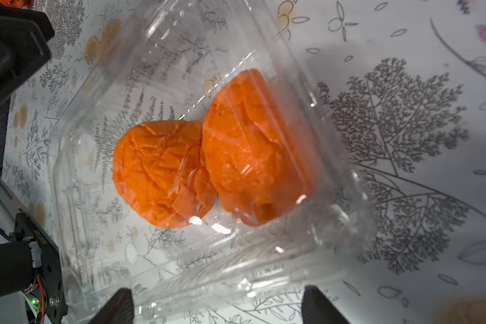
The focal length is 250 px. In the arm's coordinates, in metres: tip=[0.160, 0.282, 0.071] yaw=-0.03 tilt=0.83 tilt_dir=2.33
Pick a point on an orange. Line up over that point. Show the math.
Orange: at (160, 174)
Where the gripper would land: (280, 261)
Offset right in the picture ≈ -0.040 m
Offset up in the picture ≈ 0.046 m
Picture right, in the arm's axes = (cos(yaw), sin(yaw)) = (cos(-0.03), sin(-0.03)) = (1.000, -0.030)
Picture up, in the arm's axes = (-sin(yaw), cos(yaw)) = (0.030, 1.000)
Move = offset right × picture right + offset up × picture up = -0.040 × (1.000, -0.030) + 0.046 × (0.030, 1.000) = (-0.039, 0.047) m
New position = tip + move = (0.160, 0.282) + (-0.039, 0.047) = (0.121, 0.329) m
Length of the move = √((-0.039)² + 0.047²) = 0.061 m
Lined up to begin with (within 0.02 m)? 0.061 ≥ 0.02, so no
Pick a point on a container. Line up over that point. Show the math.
Container: at (200, 32)
Where the gripper would land: (280, 261)
Offset right in the picture ≈ -0.059 m
Offset up in the picture ≈ 0.147 m
Picture right, in the arm's axes = (cos(yaw), sin(yaw)) = (cos(-0.03), sin(-0.03)) = (1.000, -0.030)
Picture up, in the arm's axes = (-sin(yaw), cos(yaw)) = (0.030, 1.000)
Move = offset right × picture right + offset up × picture up = -0.059 × (1.000, -0.030) + 0.147 × (0.030, 1.000) = (-0.055, 0.149) m
New position = tip + move = (0.160, 0.282) + (-0.055, 0.149) = (0.105, 0.431) m
Length of the move = √((-0.055)² + 0.149²) = 0.159 m
Lined up to begin with (within 0.02 m)? 0.159 ≥ 0.02, so no
